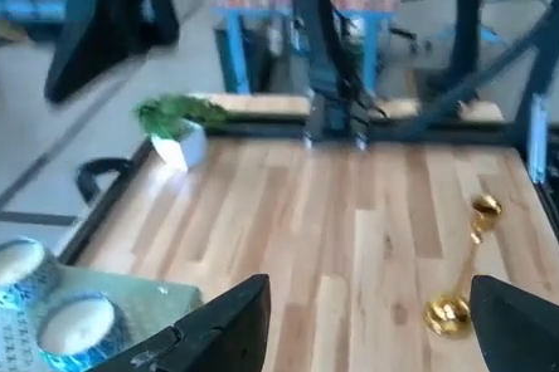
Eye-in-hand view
Operator: How much further along its pointing direction must the tool tip go to reach the level of the small round tin candle at pixel <15, 270> in inches?
Robot: 8.6 inches.
Operator: The gripper needs to line up with the small round tin candle at pixel <15, 270>; what side-to-side move does that take in inches?
Robot: 11.2 inches left.
